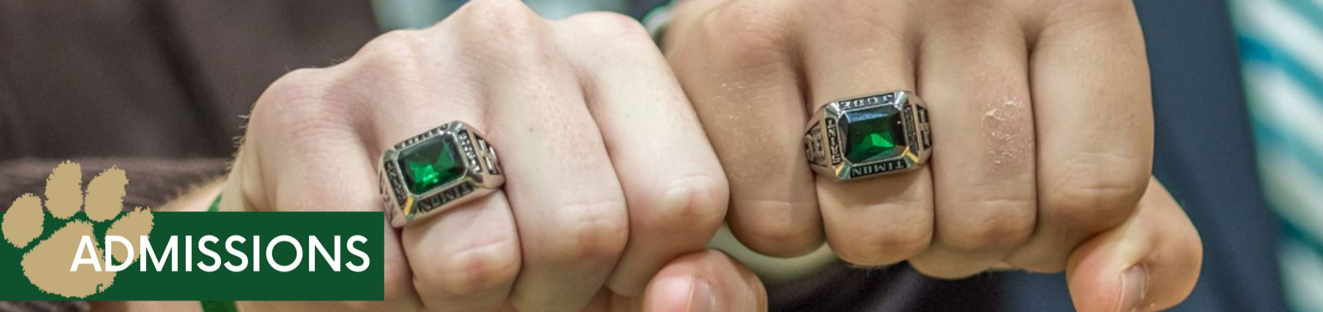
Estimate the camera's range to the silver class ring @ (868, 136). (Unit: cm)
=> 25.1 centimeters
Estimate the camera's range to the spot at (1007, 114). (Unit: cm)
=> 25.4 centimeters
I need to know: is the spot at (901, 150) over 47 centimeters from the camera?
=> No
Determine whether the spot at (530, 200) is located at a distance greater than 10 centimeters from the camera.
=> Yes
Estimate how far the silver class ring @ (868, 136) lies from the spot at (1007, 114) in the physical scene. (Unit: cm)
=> 2.6 centimeters
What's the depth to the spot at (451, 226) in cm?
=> 24.5 centimeters
